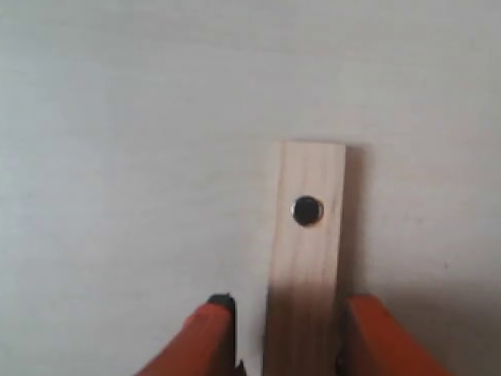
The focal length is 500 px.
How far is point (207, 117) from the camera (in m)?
0.138
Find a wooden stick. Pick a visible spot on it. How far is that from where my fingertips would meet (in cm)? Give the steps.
Where the fingertips would meet: at (292, 330), depth ~ 12.0 cm
Wooden stick: at (297, 364), depth ~ 12.0 cm
Forward = object depth - fingertip depth = 12.0 - 12.0 = 0.0 cm
Right of the fingertips ~ 0.1 cm
Down from the fingertips ~ 0.8 cm
Straight-line distance = sqrt(forward**2 + right**2 + down**2) = sqrt(0.0**2 + 0.1**2 + 0.8**2) = 0.8 cm
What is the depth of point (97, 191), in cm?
14.1
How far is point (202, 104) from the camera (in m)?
0.138
